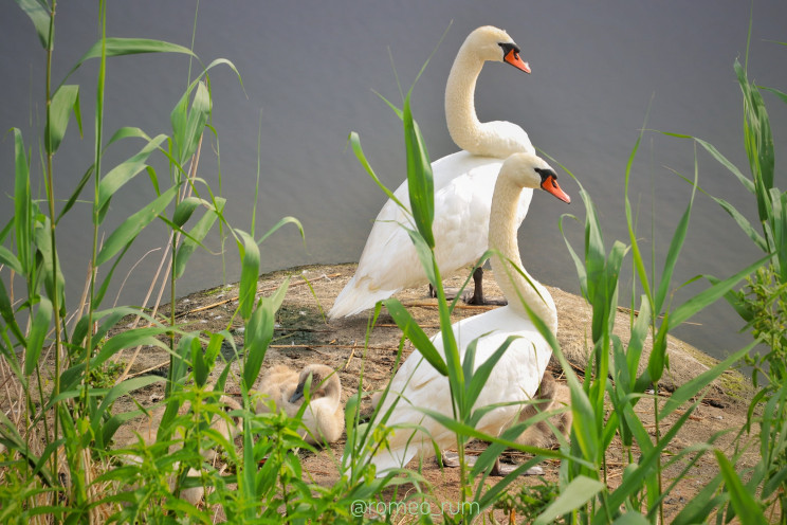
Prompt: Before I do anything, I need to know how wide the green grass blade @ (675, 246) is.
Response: 0.02m

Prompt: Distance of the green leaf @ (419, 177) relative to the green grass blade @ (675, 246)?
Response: 0.57m

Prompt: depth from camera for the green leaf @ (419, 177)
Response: 2.39m

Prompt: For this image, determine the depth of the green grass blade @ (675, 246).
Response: 2.46m

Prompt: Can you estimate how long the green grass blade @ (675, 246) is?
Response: 0.34m

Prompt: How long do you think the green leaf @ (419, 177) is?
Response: 0.32m

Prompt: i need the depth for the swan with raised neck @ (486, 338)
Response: 3.30m

